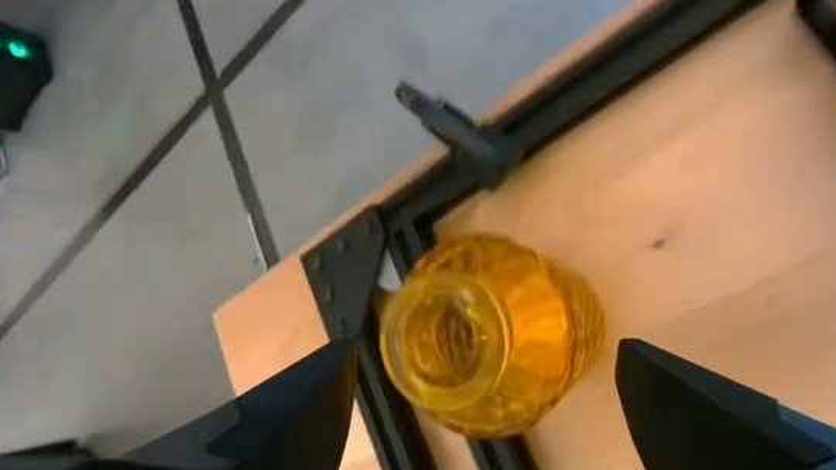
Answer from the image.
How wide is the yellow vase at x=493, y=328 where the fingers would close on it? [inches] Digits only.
2.6
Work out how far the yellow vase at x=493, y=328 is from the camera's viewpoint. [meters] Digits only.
0.155
